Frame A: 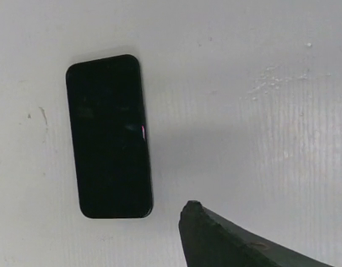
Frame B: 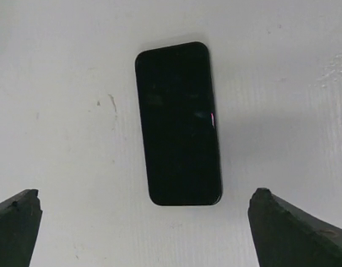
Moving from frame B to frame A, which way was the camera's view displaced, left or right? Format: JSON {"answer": "right"}
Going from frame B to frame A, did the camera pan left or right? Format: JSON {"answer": "right"}
